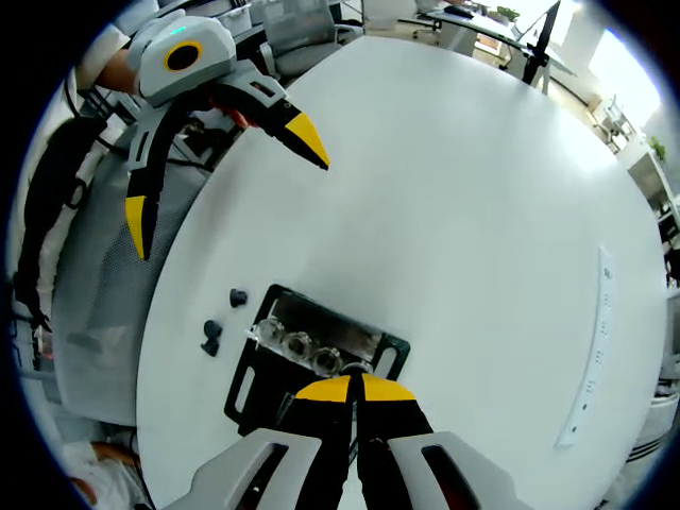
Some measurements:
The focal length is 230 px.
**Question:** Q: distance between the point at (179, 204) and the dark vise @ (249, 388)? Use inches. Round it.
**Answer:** 10

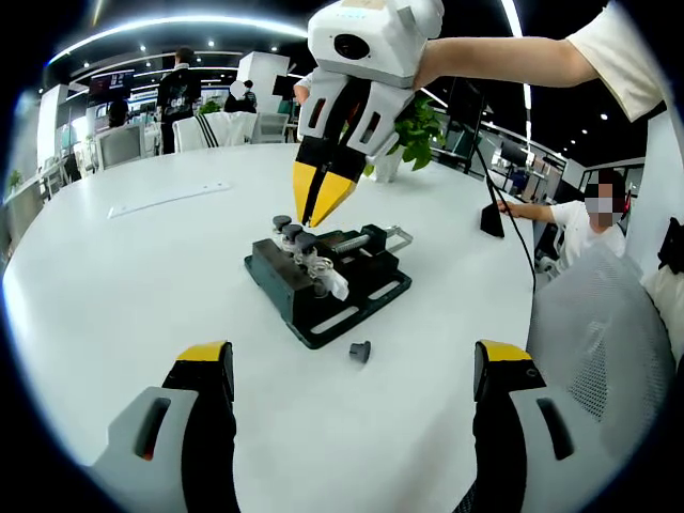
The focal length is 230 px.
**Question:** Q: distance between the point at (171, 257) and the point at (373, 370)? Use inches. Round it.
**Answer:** 11

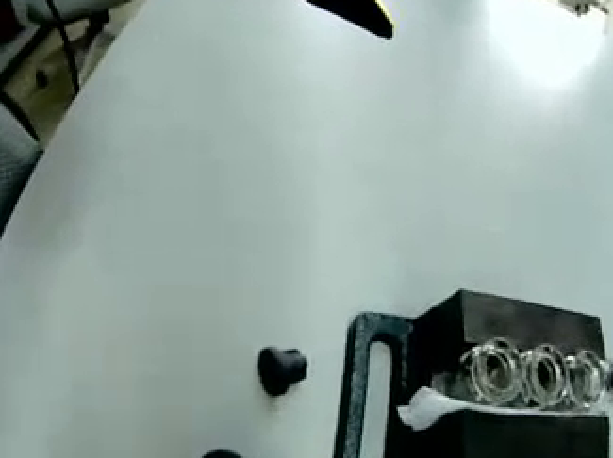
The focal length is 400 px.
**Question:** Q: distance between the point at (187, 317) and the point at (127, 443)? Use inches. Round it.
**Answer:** 2

